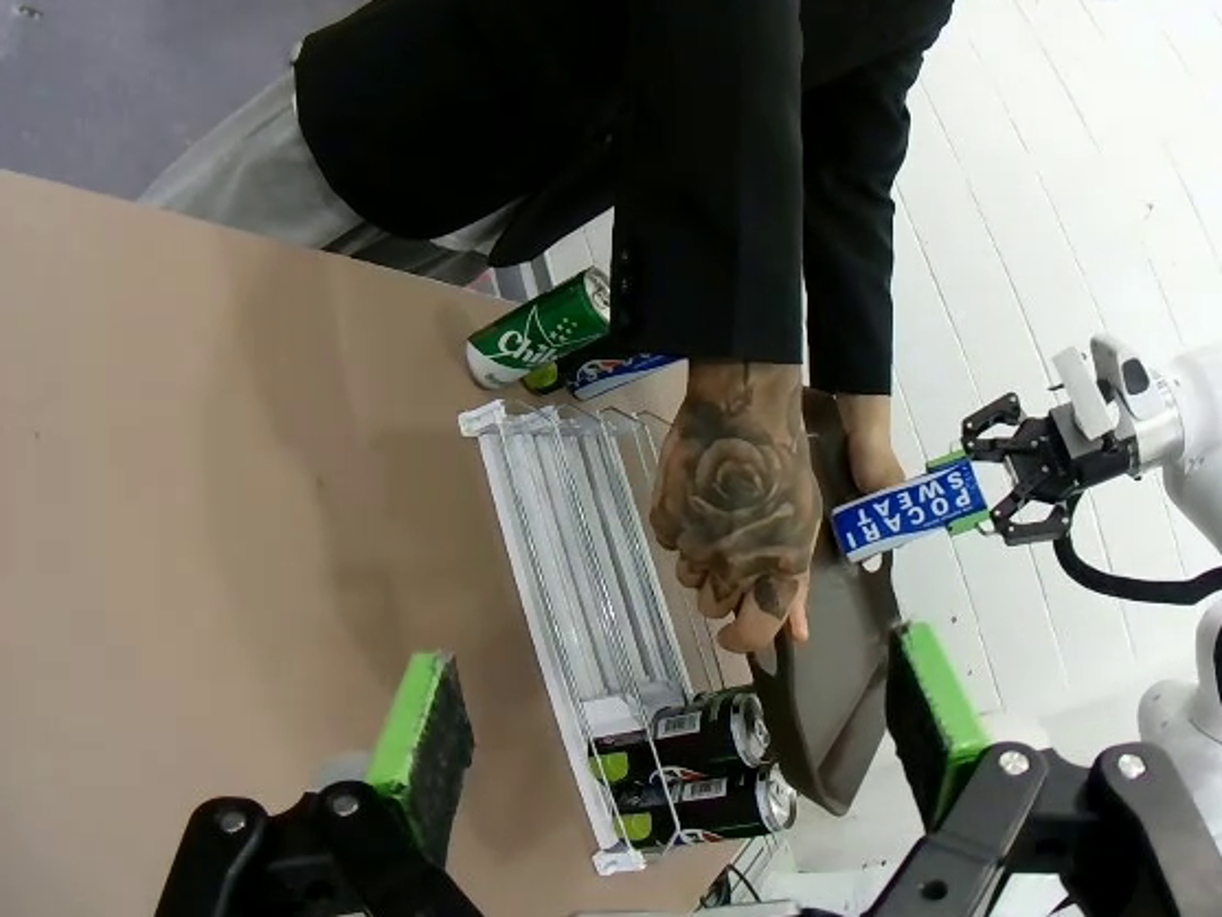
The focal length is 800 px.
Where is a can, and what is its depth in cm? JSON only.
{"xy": [567, 317], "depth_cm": 58.6}
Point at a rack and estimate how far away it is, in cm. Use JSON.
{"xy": [626, 650], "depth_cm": 68.0}
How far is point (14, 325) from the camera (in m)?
0.28
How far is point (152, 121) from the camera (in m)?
1.27
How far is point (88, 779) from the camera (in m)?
0.25
